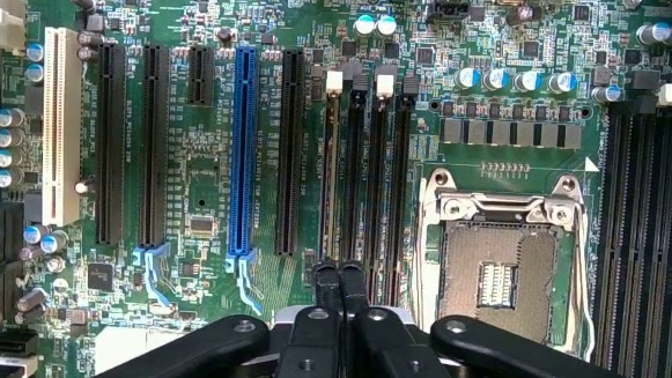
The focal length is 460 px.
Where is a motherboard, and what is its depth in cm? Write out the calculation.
Position in the image: (241, 120)
Edge pixels: (2, 170), (608, 129)
Size in pixels = sqrt((608 - 2)^2 + (170 - 129)^2) = 607 px
Physical size ≈ 27.1 cm
Depth = focal length * physical size / size in pixels = 460 * 27.1 / 607 = 20.5 cm
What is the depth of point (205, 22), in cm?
20.4
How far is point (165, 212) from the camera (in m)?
0.210
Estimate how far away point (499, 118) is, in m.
0.201
